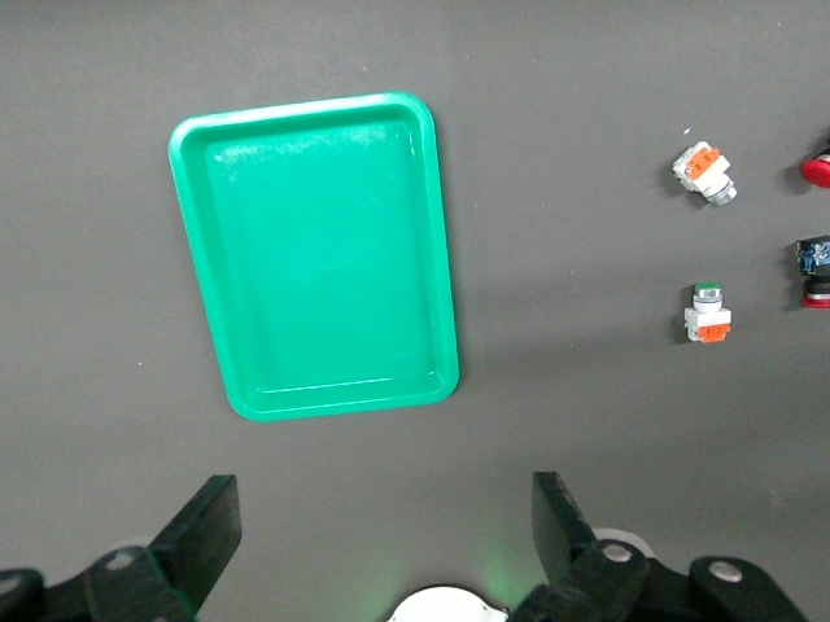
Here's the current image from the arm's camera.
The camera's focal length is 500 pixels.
Depth to the green tray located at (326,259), please. Measure in mm.
551
Tell me the sideways distance I'd have to cover to line up with the green tray. Measure in mm.
92 left
How much up or down, in end-effector terms, separates the jaws' aim from the green tray, in mm?
90 up
